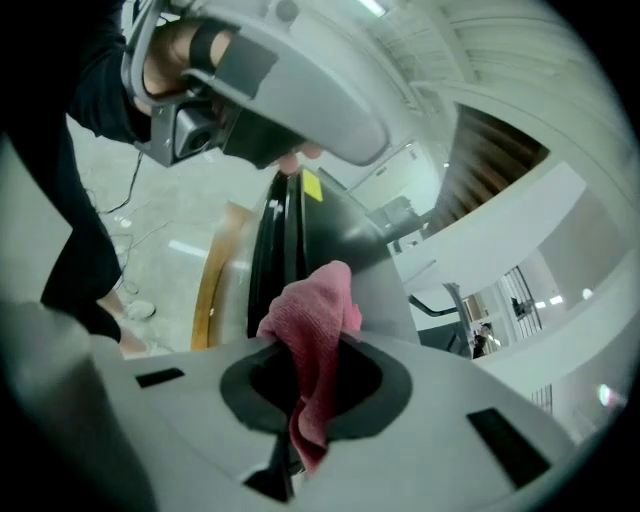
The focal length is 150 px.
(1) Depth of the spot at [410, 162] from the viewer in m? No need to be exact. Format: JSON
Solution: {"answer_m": 2.9}
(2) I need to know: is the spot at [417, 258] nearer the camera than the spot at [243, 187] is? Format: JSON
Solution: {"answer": true}
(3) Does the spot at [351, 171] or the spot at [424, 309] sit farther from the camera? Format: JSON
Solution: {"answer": "spot at [351, 171]"}
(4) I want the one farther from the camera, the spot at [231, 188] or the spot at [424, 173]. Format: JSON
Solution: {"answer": "spot at [424, 173]"}
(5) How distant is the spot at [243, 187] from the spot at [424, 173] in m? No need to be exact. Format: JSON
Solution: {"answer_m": 4.1}
